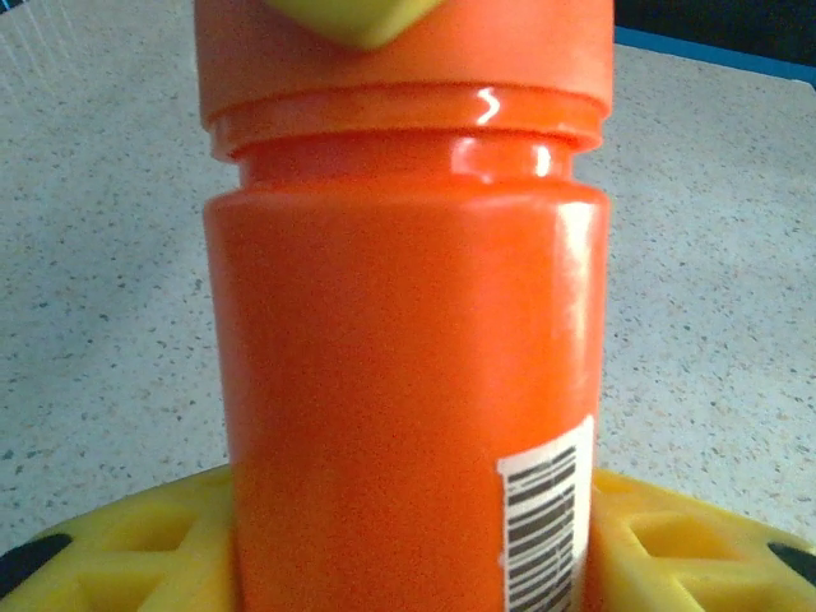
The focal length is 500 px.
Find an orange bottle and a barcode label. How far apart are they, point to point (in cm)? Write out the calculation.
Orange bottle: at (406, 245), depth ≈ 4.7 cm
Barcode label: at (548, 478), depth ≈ 5.5 cm
Gap in the image plane ≈ 3.0 cm
Depth gap = 5.5 - 4.7 = 0.8 cm
Total distance = √(gap in the image plane² + depth gap²) = √(3.0² + 0.8²) = 3.1 cm
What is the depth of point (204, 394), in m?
0.228
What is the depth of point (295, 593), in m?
0.057
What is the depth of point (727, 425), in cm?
24.2
